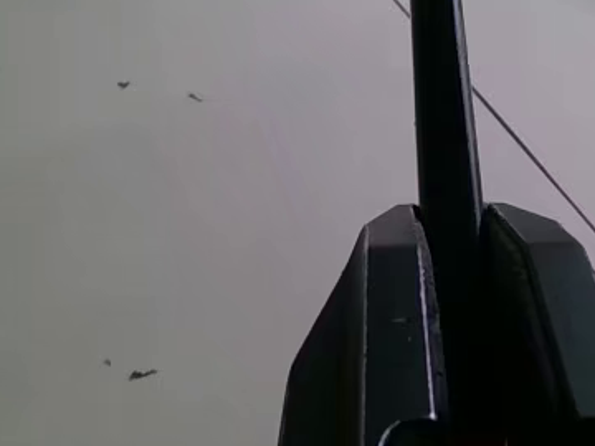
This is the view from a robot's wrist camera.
For the point at (418, 55) versus the point at (146, 128), the deeper object is the point at (146, 128).
The image puts the point at (265, 128) at a depth of 19.9 centimeters.
The offset in depth of the point at (237, 48) relative to the point at (379, 352) is 14.7 centimeters.
With the point at (225, 179) set to zero depth, the point at (342, 15) sits at 5.2 centimeters.
The real-world distance between the point at (237, 48) and the point at (342, 15) is approximately 4.9 centimeters.
